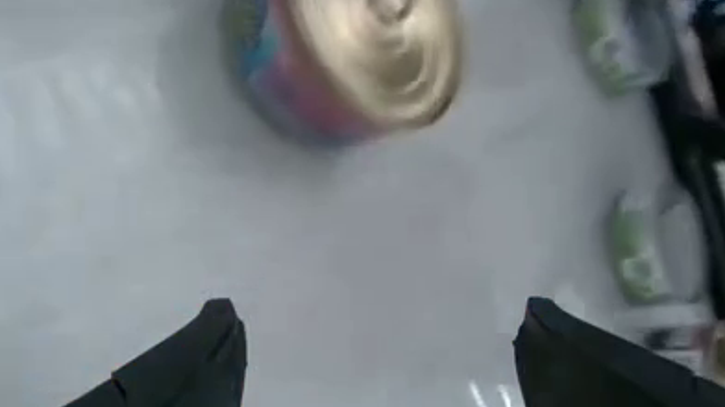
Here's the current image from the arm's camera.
what depth is the gold pull-tab tin @ 346,15 at
[A] 33 cm
[B] 20 cm
[B] 20 cm
Now determine: the surface at 674,180 or the surface at 102,287, which is farther from the camera?
[A] the surface at 674,180
[B] the surface at 102,287
[A] the surface at 674,180
How far from the camera would you say the surface at 644,47 is?
[A] 84 cm
[B] 44 cm
[C] 158 cm
[D] 299 cm
[B] 44 cm
Calculate the distance from the surface at 674,180 to the gold pull-tab tin @ 346,15.
[A] 21 cm
[B] 86 cm
[C] 175 cm
[D] 42 cm
[D] 42 cm
is the surface at 565,60 further away than 100 cm from cam
[A] Yes
[B] No
[B] No
Tell me: the surface at 150,376 or the surface at 272,52, which is nearer the camera?
[A] the surface at 150,376
[B] the surface at 272,52
[A] the surface at 150,376
